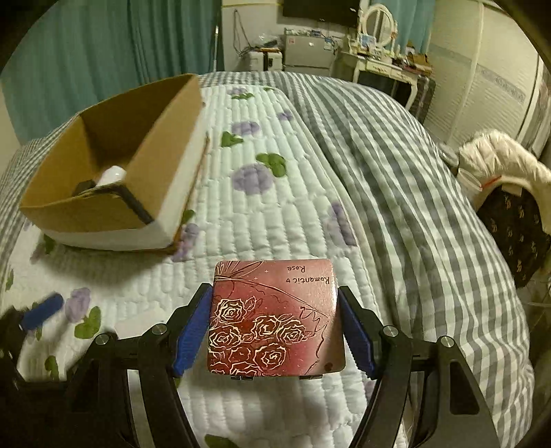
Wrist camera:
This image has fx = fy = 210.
How far is pixel (123, 287) from me, looking through this camera in m?
Answer:
0.18 metres
Find which of pixel (217, 386) and pixel (200, 236) lies farther from the camera.
Answer:
pixel (200, 236)
What distance is there between pixel (200, 236) and pixel (198, 358) in m?
Answer:
0.11 metres
